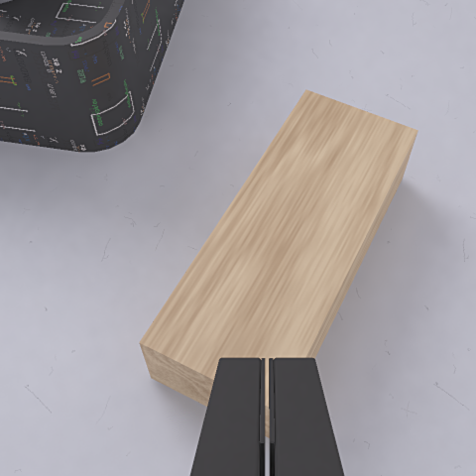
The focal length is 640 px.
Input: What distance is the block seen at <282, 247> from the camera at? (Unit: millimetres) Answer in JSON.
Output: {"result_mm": 237}
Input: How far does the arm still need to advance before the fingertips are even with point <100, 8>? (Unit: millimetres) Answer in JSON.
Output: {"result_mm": 250}
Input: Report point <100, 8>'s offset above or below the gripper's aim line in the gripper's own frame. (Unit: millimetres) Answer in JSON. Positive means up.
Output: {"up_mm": 89}
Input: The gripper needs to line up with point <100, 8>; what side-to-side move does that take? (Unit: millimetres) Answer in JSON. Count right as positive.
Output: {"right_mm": -93}
